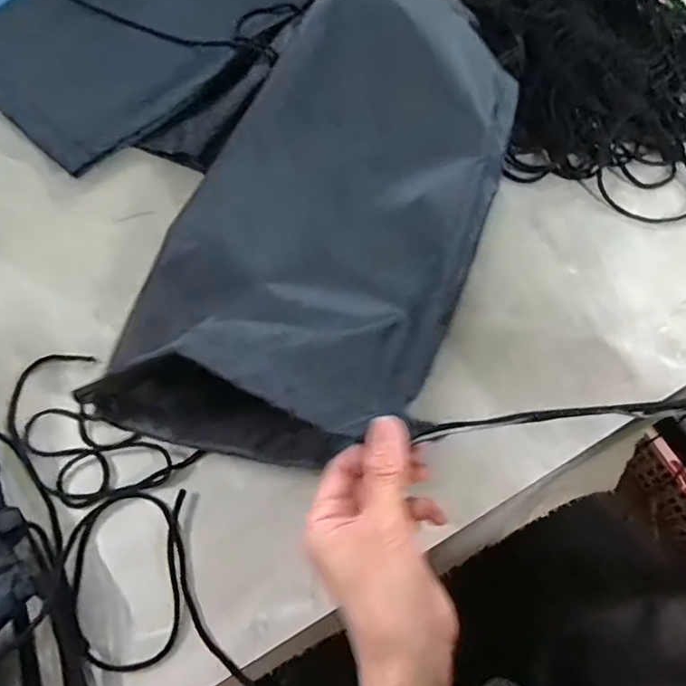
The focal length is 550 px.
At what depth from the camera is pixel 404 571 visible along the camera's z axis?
26.5cm

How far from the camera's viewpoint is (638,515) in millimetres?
954

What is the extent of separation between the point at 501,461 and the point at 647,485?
2.404 ft

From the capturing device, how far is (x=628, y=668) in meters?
0.397

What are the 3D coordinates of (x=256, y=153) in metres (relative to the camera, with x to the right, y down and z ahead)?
(-0.068, -0.159, 0.488)

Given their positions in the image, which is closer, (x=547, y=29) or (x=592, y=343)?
(x=592, y=343)

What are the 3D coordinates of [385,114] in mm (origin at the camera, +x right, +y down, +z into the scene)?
(39, -184, 452)

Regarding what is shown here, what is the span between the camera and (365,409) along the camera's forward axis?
31.4 cm

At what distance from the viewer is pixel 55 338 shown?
47.9 centimetres

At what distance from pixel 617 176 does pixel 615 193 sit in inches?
0.69

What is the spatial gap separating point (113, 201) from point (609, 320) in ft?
1.458

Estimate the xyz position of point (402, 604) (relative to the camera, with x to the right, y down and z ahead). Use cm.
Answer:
(3.0, 12.4, 25.6)

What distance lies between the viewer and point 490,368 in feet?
1.320

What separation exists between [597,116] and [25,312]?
51.0 centimetres

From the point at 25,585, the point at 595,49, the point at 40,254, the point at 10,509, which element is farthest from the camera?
the point at 40,254

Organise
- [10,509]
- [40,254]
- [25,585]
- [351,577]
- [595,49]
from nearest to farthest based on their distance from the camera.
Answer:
[351,577] < [25,585] < [10,509] < [595,49] < [40,254]

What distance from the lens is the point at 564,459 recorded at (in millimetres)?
368

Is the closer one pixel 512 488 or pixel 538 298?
pixel 512 488

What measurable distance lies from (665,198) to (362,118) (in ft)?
0.871

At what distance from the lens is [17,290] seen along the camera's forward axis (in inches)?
19.98

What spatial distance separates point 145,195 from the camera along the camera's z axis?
53.2 cm

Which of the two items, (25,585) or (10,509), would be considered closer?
(25,585)

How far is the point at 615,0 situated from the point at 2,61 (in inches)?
24.17
